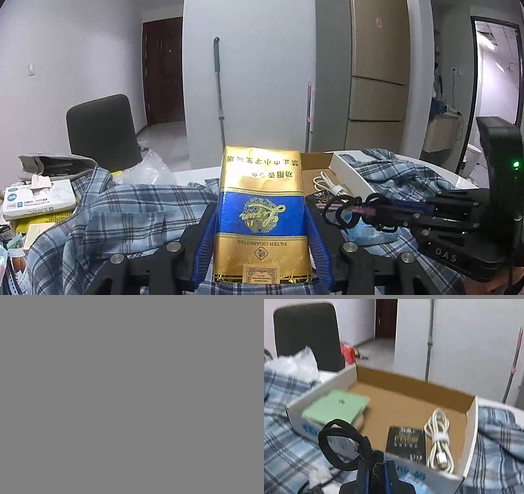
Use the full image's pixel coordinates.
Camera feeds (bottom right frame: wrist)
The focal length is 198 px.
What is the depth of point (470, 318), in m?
1.041
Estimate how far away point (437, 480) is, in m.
0.184
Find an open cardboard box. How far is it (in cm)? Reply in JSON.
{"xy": [400, 401], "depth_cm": 35.1}
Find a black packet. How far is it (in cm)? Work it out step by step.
Position in the image: (406, 445)
Opposite edges: (387, 441), (426, 447)
Size in pixels = sqrt((426 - 387)^2 + (447 - 441)^2) = 39 px
Actual size ≈ 4.8 cm
Depth = focal length * actual size / size in pixels = 198 * 4.8 / 39 = 24.4 cm
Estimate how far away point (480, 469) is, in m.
0.227
